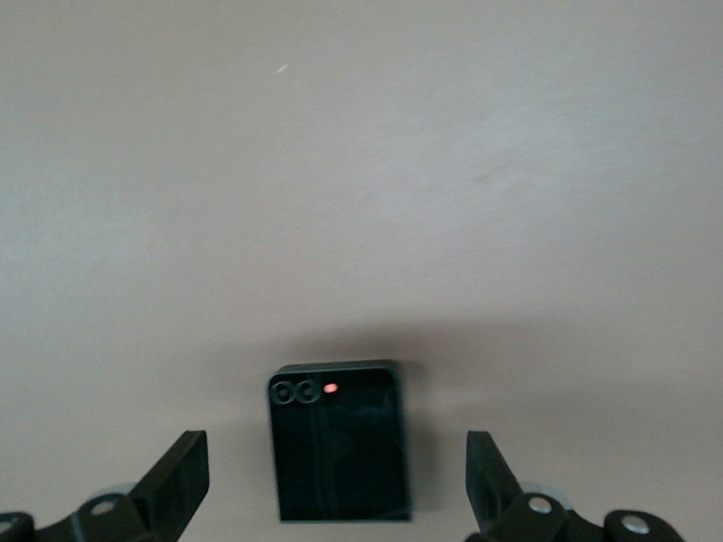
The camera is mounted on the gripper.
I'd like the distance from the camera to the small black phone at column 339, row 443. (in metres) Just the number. 0.215
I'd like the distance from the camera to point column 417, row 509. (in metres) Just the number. 0.236
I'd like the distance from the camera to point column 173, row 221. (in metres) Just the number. 0.247
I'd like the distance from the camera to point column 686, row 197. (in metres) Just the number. 0.209
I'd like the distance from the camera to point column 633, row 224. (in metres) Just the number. 0.213
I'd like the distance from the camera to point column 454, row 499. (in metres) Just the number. 0.233
